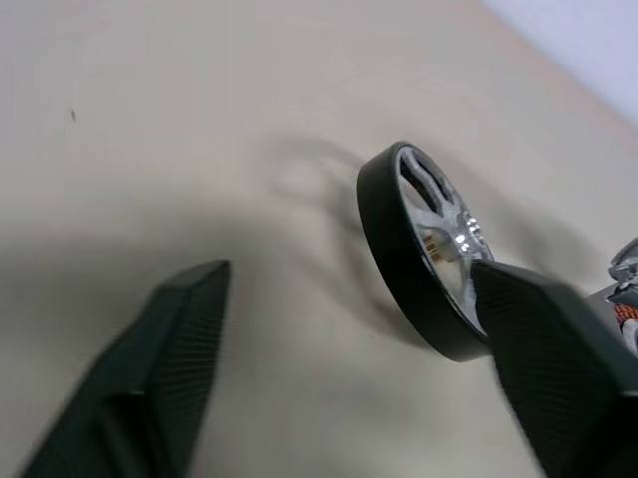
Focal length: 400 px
Q: From where this photo was taken, how far away is the spoked rotor? (in m)
A: around 0.115 m
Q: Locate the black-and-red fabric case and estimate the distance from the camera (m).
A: This photo doesn't show any black-and-red fabric case.
